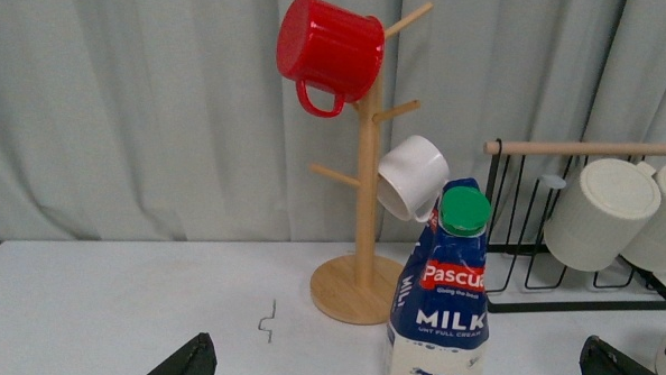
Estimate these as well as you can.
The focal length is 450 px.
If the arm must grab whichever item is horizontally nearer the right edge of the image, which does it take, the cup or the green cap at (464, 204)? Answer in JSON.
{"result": "the green cap"}

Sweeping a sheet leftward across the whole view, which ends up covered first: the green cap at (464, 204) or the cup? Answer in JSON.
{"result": "the green cap"}

